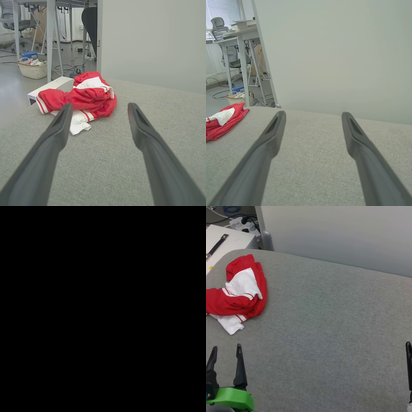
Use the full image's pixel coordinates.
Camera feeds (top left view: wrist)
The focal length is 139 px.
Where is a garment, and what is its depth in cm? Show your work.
Pixel: (80, 99)
Endpoints: (71, 89), (88, 129)
Apparent span = sqrt((88 - 71)**2 + (129 - 89)**2) = 43 px
Physical span ~ 9.2 cm
Distance from the camera = focal length * physical span / apparent span = 139 * 9.2 / 43 = 29.7 cm
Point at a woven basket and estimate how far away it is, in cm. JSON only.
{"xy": [33, 68], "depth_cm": 135.1}
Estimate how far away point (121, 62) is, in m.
0.759
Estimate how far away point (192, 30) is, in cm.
55.1
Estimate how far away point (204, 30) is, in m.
0.533
